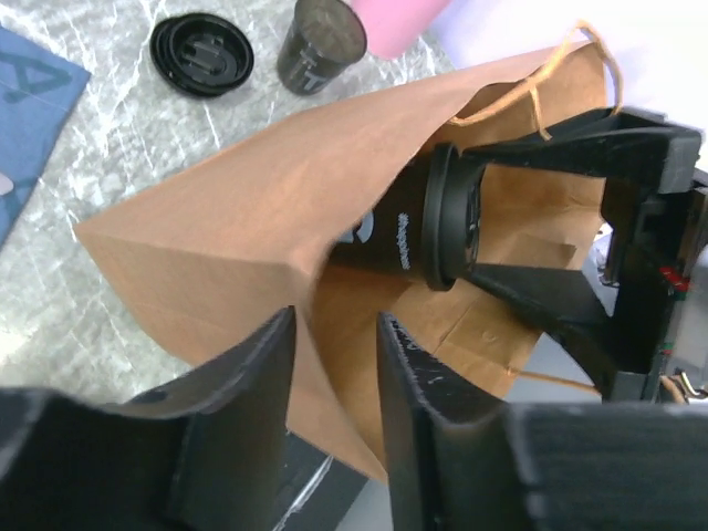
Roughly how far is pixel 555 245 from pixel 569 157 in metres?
0.132

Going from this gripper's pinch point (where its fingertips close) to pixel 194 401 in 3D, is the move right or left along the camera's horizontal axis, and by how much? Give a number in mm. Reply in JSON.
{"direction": "left", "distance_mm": 21}

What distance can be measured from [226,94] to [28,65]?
182 millimetres

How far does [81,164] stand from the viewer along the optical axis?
1.308 feet

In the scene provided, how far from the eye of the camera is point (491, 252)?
0.325 metres

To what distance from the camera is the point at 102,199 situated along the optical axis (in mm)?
402

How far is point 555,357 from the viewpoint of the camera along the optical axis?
662 millimetres

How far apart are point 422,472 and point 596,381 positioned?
178 mm

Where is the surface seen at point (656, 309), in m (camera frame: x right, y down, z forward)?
(0.129, 0.017, 0.182)

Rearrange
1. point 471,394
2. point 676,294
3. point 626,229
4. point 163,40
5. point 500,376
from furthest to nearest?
point 163,40
point 500,376
point 626,229
point 676,294
point 471,394

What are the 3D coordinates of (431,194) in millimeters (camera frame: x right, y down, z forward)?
(41, -38, 221)

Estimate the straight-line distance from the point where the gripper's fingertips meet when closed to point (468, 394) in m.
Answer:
0.076

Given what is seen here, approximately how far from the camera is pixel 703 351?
0.171m

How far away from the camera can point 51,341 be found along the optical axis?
0.359 m

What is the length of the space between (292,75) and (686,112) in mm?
538

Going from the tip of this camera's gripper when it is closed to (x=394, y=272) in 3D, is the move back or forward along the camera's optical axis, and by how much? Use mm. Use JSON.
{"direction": "forward", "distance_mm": 105}

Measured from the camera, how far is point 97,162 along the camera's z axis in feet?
1.333

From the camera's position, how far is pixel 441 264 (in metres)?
0.238

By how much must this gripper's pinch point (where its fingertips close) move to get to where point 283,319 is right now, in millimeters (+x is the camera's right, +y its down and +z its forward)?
(-15, -2, -17)

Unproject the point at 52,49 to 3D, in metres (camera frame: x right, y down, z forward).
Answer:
(-0.284, -0.208, 0.406)

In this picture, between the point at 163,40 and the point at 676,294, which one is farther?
the point at 163,40

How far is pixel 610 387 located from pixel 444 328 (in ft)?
0.349

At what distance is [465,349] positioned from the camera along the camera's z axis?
26.4 cm

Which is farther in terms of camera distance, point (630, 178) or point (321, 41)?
point (321, 41)

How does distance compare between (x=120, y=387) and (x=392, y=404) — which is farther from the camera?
(x=120, y=387)

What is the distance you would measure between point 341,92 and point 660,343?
0.502 meters

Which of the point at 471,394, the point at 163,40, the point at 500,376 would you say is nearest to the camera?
the point at 471,394
